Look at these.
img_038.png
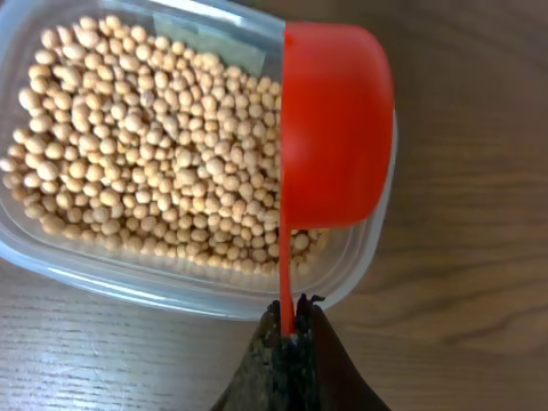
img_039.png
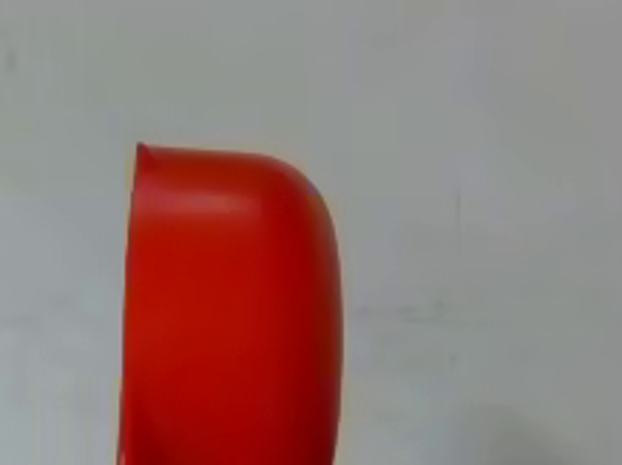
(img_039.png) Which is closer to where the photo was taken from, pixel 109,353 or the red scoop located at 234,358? The red scoop located at 234,358 is nearer the lens.
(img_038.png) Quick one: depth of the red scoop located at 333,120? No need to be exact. Close to 9 cm.
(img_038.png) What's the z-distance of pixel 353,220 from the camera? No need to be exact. Maybe 10 cm.
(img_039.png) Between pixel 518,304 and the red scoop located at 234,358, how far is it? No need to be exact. I'd say 36 cm.
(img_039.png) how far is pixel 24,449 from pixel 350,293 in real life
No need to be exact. Looks like 25 cm.
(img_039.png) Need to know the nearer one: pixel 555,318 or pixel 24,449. That would be pixel 555,318.
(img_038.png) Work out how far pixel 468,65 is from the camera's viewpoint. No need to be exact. Its depth is about 24 cm.
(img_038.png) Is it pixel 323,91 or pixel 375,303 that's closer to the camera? Pixel 323,91 is closest.
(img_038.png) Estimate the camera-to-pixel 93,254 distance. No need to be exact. Pixel 93,254 sits about 14 cm away.
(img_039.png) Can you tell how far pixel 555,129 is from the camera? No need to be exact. Approximately 40 cm.
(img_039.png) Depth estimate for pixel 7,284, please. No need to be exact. About 51 cm.
